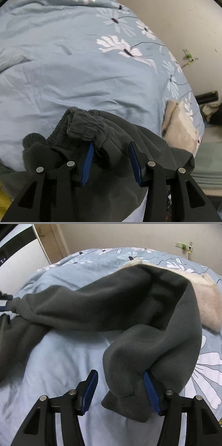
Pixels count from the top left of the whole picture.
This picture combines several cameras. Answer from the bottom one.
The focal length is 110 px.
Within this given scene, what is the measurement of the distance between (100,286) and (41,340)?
0.519 ft

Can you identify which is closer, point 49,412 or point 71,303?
point 49,412

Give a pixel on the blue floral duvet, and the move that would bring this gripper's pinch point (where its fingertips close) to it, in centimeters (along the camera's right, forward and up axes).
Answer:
(58, 363), offset (-10.8, 4.5, -0.3)

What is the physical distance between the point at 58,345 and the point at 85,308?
0.092 meters

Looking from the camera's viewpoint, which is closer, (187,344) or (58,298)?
(187,344)

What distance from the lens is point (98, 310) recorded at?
0.157m

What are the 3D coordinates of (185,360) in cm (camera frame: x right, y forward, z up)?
(7.9, 8.9, -2.6)

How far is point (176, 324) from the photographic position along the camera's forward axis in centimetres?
8.7

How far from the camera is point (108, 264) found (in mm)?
361

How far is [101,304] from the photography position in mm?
149

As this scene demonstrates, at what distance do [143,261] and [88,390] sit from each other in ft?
1.733

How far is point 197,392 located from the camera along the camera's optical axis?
119 mm

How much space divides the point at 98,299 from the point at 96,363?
0.111 metres

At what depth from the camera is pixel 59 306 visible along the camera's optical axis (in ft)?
0.530

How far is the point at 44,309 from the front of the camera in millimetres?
171

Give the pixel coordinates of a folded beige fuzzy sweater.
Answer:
(210,302)

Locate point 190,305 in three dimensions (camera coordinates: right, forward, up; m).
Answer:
(0.082, 0.084, 0.033)

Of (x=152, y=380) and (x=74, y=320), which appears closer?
(x=152, y=380)

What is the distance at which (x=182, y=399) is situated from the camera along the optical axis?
57 millimetres
